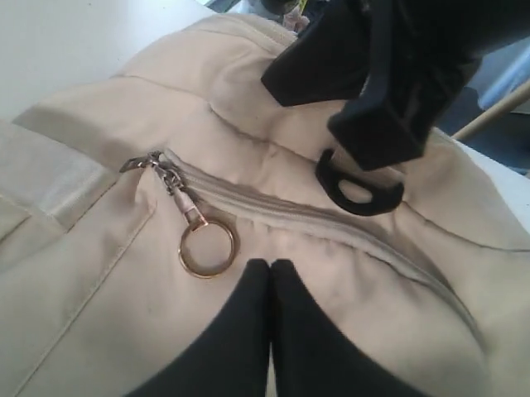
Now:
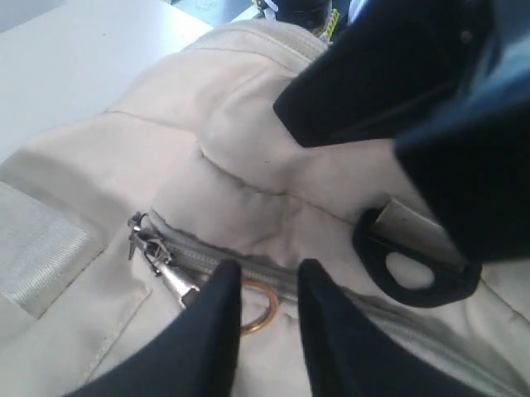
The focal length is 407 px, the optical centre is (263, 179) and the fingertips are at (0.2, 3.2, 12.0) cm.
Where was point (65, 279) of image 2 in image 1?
[89, 201]
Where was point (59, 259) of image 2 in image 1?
[85, 185]
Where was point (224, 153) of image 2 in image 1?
[226, 108]
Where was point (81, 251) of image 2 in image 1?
[100, 181]
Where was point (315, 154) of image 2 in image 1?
[290, 111]
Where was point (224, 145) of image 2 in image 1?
[226, 102]
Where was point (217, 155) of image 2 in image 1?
[221, 110]
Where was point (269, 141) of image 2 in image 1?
[258, 102]
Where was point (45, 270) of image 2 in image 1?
[75, 192]
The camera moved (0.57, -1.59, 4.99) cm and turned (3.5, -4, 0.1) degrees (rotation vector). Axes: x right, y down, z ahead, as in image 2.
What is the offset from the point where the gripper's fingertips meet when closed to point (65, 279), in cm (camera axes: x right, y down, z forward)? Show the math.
In image 1: (89, 201)
Lens distortion: small
Corrected for the turn = (89, 201) rotated by (-3.5, 4, -0.1) degrees = (121, 225)
Disparity in x = 121 - 65 = 56 px
Pixels from centre = 121 - 263 = -142 px
Depth = (focal length · move right - pixels from centre · move ahead) / disparity = (407 · 0.57 - (-142) · 4.99) / 56 = (231.99 - (-708.58)) / 56 = 940.57 / 56 = 16.8 cm
Right of the camera = (x - centre x) · depth / focal length = (65 - 263) · 16.8 / 407 = -8.2 cm
Down from the camera = (y - centre y) · depth / focal length = (279 - 179) · 16.8 / 407 = 4.1 cm
Offset = (right, down, depth) - fingertips = (-8.2, 4.1, 16.8) - (0.2, 3.2, 12.0) = (-8.4, 0.9, 4.8) cm
Between the fingers? no
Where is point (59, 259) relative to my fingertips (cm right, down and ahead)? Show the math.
In image 1: (85, 185)
Lens distortion: small
Corrected for the turn = (85, 185) rotated by (-3.5, 4, -0.1) degrees = (118, 210)
Disparity in x = 118 - 59 = 59 px
Pixels from centre = 118 - 263 = -145 px
Depth = (focal length · move right - pixels from centre · move ahead) / disparity = (407 · 0.57 - (-145) · 4.99) / 59 = (231.99 - (-723.55)) / 59 = 955.54 / 59 = 16.2 cm
Right of the camera = (x - centre x) · depth / focal length = (59 - 263) · 16.2 / 407 = -8.1 cm
Down from the camera = (y - centre y) · depth / focal length = (259 - 179) · 16.2 / 407 = 3.2 cm
Offset = (right, down, depth) - fingertips = (-8.1, 3.2, 16.2) - (0.2, 3.2, 12.0) = (-8.3, 0.0, 4.2) cm
Between the fingers? no
